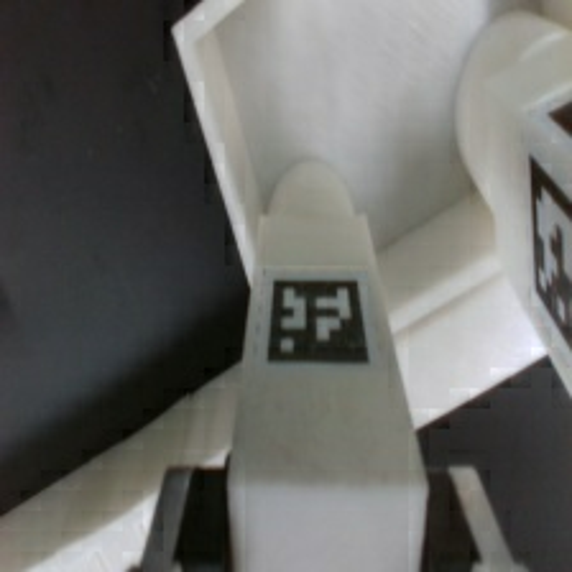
ok so pixel (x=139, y=90) and pixel (x=26, y=491), which one is further away from the camera in this shot
a. pixel (x=139, y=90) b. pixel (x=26, y=491)
Answer:
b
Does the camera see pixel (x=529, y=435) at a greater distance than pixel (x=26, y=80)?
a. No b. Yes
Answer:
b
Depth difference? pixel (x=6, y=328) vs. pixel (x=77, y=80).
Answer:
1.0 inches
how far is it pixel (x=77, y=80) to pixel (x=47, y=192)
a. 1.7 inches b. 1.1 inches
Answer:
b
From where this photo was taken, how far away is pixel (x=47, y=192)?
a. 5.8 inches b. 2.8 inches c. 1.3 inches
Answer:
a
